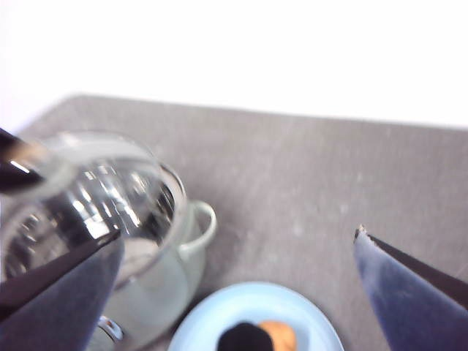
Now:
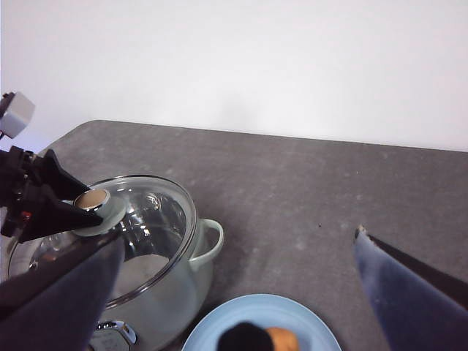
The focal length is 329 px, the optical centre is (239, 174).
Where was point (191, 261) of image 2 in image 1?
[181, 248]
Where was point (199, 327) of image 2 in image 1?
[190, 319]
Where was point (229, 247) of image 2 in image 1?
[222, 231]
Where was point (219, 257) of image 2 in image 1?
[212, 242]
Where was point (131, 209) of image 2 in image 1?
[116, 192]
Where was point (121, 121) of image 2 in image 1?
[106, 95]
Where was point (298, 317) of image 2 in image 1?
[296, 307]
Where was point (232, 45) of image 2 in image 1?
[224, 11]
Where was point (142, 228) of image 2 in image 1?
[129, 213]
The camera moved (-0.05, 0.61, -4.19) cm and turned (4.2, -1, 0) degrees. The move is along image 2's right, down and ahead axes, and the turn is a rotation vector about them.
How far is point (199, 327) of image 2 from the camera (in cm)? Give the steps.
Match in image 1: (190, 319)
Lens distortion: small
Corrected for the turn = (190, 319) rotated by (-4.2, 1, 0) degrees = (194, 348)
Parallax in y = 348 - 327 = 21 px
Pixels from centre = 348 - 174 = 174 px
Depth = (focal length · move down - pixels from centre · move ahead) / parallax = (329 · 0.61 - 174 · (-4.19)) / 21 = (200.69 - (-729.06)) / 21 = 929.75 / 21 = 44.3 cm
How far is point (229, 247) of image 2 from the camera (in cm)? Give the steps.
Match in image 1: (222, 231)
Lens distortion: small
Corrected for the turn = (222, 231) rotated by (-4.2, 1, 0) degrees = (228, 256)
Parallax in y = 256 - 247 = 9 px, too small to triangulate
Depth ≈ 57.0 cm
